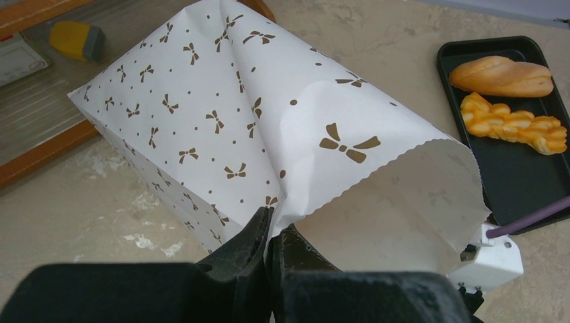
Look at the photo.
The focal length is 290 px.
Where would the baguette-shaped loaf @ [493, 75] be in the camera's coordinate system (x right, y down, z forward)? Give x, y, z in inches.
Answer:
(13.6, -5.9, 19.0)
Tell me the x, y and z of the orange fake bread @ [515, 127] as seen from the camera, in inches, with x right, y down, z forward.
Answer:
(15.6, -2.5, 19.7)
